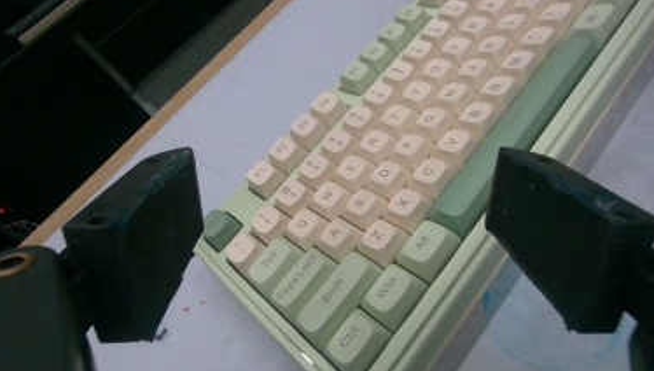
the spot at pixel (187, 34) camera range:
5 ft
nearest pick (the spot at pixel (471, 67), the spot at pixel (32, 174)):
the spot at pixel (471, 67)
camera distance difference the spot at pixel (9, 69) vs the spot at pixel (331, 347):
3 ft
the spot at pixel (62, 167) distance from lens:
5 ft
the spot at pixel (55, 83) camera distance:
5 ft
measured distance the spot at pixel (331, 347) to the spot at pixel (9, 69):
4 ft
